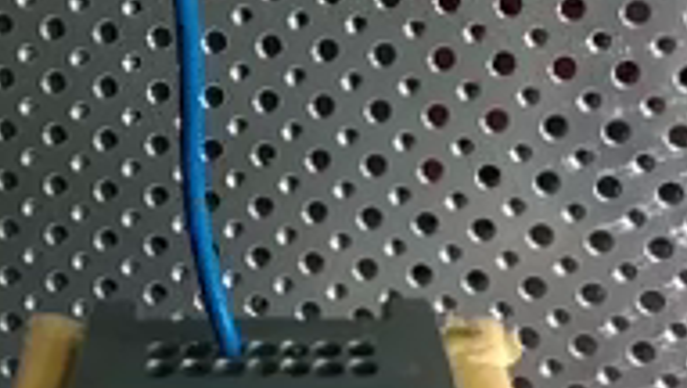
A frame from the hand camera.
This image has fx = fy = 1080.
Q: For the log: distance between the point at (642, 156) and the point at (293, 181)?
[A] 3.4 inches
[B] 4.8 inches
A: [B] 4.8 inches
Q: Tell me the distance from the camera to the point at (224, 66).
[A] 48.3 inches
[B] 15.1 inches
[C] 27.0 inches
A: [B] 15.1 inches
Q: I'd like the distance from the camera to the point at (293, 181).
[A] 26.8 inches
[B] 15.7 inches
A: [B] 15.7 inches
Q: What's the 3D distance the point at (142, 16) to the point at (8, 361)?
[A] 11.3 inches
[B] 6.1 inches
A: [B] 6.1 inches
